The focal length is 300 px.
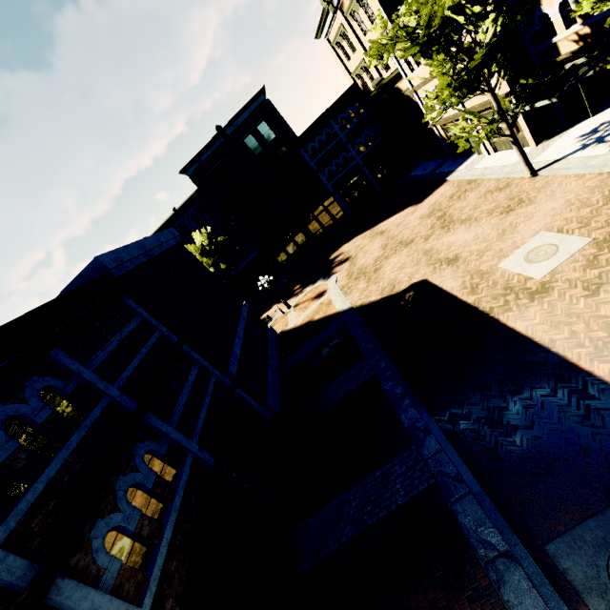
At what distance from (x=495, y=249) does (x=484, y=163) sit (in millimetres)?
10194

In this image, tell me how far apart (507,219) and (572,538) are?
12.6 m

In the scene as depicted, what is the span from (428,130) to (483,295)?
20.2 metres

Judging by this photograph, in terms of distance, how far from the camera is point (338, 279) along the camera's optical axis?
23156mm

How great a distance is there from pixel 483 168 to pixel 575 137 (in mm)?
4971

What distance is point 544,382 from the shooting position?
793cm

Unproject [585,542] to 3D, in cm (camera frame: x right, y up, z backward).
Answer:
(505, -428, -549)

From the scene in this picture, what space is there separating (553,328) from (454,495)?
5.50m

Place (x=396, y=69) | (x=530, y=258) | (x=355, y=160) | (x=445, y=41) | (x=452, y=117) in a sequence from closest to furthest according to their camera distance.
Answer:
1. (x=530, y=258)
2. (x=445, y=41)
3. (x=452, y=117)
4. (x=396, y=69)
5. (x=355, y=160)

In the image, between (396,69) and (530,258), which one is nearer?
(530,258)

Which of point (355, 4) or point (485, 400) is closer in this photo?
point (485, 400)

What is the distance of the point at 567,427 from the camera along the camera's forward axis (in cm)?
691

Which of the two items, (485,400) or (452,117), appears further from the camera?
(452,117)

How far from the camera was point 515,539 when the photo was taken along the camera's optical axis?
6.05 meters

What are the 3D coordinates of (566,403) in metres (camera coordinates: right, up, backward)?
(6.23, -2.35, -7.26)

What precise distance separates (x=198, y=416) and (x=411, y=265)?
43.3ft

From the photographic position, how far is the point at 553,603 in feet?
16.9

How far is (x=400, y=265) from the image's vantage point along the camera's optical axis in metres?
18.0

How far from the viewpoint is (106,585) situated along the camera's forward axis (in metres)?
5.40

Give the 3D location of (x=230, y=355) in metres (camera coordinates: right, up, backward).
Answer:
(-3.72, -2.49, -15.18)

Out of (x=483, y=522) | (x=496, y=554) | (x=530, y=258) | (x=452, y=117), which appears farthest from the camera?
(x=452, y=117)

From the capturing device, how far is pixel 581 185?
1231cm

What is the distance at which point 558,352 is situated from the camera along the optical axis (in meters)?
8.25
